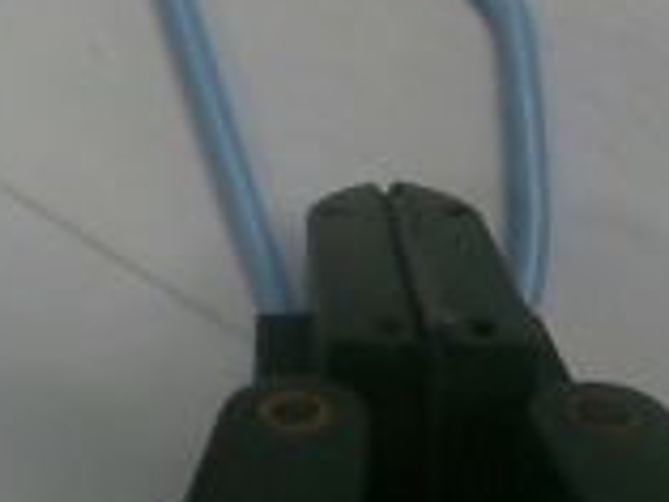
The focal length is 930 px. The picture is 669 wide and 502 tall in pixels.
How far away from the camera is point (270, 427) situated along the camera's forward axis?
0.223 ft

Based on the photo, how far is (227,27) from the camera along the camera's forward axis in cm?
11.8

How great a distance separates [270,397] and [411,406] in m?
0.011

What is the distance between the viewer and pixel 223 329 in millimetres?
114

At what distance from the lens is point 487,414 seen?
75 mm

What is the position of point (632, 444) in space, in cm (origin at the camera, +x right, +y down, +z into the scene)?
(2.1, 1.4, 6.7)

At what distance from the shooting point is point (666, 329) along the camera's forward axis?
0.375 feet

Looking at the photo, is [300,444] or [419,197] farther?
[419,197]

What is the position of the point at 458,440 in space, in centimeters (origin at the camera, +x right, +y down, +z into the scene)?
(1.0, 1.5, 7.5)

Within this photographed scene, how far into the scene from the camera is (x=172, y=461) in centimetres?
11.3

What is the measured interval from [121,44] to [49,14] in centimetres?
1.1

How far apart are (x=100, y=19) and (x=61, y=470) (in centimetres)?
5.7

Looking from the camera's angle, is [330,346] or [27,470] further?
[27,470]

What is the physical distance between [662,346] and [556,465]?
0.055 meters

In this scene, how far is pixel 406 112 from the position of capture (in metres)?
0.117

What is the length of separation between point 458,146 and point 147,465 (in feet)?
0.180

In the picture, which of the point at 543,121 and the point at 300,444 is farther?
the point at 543,121

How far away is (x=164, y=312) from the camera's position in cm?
11.4

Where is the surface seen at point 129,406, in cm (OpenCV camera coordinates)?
(-2.5, 1.9, 11.3)

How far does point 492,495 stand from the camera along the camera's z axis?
0.075 meters
